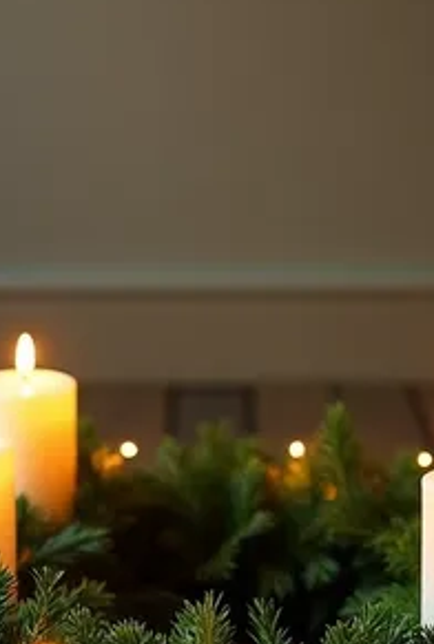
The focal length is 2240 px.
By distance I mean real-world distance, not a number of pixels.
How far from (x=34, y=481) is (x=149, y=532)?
7.0 inches

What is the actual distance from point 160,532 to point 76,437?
14cm

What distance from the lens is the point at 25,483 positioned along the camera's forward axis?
227 cm

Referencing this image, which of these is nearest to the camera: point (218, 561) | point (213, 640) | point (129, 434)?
point (213, 640)

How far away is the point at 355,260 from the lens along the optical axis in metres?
3.82

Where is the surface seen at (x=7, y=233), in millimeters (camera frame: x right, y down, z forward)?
(-354, -150, 3809)

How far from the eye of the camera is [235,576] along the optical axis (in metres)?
2.34

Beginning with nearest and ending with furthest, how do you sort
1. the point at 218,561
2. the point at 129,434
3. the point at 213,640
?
the point at 213,640 → the point at 218,561 → the point at 129,434

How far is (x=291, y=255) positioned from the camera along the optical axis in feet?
12.5

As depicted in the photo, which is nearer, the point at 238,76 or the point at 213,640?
the point at 213,640

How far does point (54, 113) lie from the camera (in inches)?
149

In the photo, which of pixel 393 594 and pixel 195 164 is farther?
pixel 195 164

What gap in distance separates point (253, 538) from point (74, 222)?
1562mm

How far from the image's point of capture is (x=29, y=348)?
2.32m

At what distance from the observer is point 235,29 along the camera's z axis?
376 cm

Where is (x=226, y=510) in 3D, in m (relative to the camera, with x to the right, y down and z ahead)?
(0.01, 0.20, 2.35)

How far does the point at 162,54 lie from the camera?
148 inches

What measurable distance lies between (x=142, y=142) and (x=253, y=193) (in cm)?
21

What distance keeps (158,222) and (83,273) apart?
6.1 inches

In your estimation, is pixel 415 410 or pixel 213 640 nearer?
pixel 213 640

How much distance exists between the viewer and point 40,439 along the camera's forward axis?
2256 mm

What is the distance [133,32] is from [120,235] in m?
0.34

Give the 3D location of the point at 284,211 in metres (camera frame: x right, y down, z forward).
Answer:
(0.11, -0.19, 3.81)
